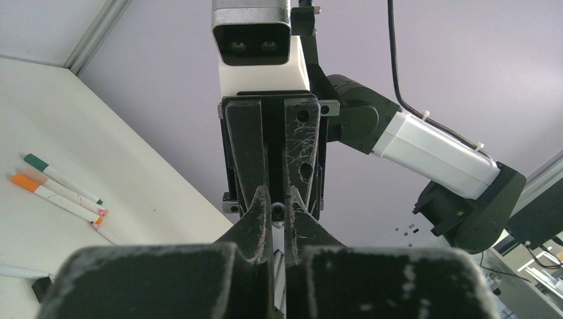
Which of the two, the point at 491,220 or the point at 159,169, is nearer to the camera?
the point at 491,220

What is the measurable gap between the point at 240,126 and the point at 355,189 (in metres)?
0.609

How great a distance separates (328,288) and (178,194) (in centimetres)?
66.0

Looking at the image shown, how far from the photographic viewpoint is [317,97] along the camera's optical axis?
10.03 inches

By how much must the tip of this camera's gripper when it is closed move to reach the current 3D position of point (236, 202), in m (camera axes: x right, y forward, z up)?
(-0.033, 0.065, -0.014)

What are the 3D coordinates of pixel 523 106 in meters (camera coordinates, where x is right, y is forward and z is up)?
(0.557, 0.654, 0.126)

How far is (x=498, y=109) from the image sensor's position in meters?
0.661

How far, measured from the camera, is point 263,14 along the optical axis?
0.141 metres

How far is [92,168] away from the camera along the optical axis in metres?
0.507

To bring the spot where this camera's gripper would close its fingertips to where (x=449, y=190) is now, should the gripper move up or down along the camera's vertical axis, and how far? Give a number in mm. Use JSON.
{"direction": "down", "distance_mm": 23}

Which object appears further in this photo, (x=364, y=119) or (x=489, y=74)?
(x=489, y=74)

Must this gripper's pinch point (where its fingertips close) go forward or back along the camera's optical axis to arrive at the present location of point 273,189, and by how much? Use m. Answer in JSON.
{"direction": "forward", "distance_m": 0.026}

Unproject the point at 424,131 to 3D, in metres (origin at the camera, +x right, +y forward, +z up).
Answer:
(0.152, 0.305, 0.031)

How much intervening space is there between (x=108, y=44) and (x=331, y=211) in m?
0.724

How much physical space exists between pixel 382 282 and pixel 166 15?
827 mm

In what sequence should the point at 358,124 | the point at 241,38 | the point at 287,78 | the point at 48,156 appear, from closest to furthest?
the point at 241,38 < the point at 287,78 < the point at 358,124 < the point at 48,156

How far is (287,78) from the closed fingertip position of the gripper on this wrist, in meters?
0.075

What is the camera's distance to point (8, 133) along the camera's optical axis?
0.433 m

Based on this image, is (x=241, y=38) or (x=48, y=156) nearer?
(x=241, y=38)

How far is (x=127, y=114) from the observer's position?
759 mm

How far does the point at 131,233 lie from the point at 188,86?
0.410 m

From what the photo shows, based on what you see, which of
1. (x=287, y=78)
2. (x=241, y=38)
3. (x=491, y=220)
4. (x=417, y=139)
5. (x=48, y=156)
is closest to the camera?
(x=241, y=38)

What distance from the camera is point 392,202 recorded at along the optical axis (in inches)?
28.53

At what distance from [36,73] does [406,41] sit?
0.814 meters

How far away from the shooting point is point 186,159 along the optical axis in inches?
30.08

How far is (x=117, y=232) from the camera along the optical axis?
44.1cm

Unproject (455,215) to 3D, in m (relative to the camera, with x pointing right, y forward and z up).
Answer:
(0.228, 0.373, -0.073)
